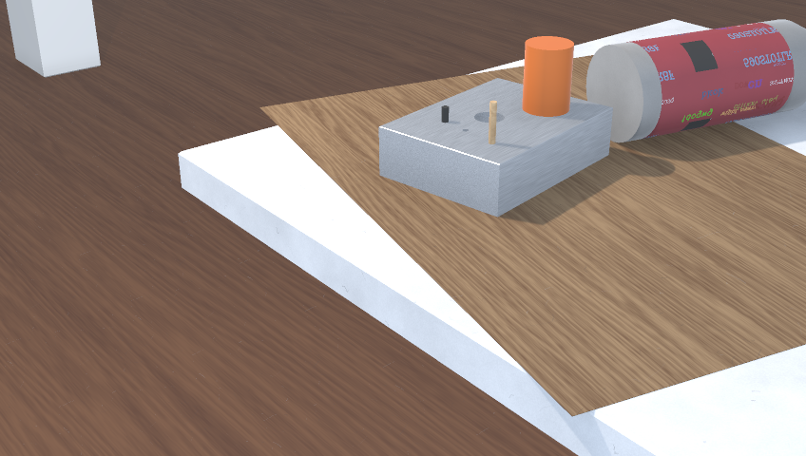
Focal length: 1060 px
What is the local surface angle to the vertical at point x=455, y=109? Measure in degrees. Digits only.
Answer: 90
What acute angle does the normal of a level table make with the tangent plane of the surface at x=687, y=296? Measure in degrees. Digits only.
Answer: 90
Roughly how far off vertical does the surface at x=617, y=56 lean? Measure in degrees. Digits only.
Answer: 0
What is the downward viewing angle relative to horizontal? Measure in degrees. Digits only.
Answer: 27
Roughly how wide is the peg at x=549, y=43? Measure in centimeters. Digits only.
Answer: 3.2
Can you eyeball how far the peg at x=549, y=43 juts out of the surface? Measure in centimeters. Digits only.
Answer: 4.5
